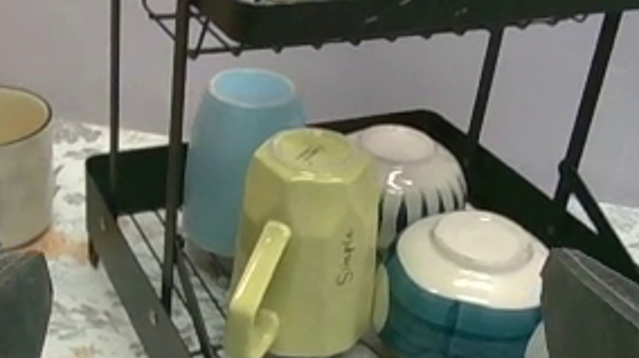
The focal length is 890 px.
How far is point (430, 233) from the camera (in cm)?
50.9
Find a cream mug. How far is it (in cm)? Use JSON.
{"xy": [7, 124], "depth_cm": 60.1}
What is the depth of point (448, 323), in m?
0.477
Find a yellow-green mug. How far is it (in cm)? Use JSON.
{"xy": [311, 293], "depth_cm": 47.4}
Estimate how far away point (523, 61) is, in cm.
70.2
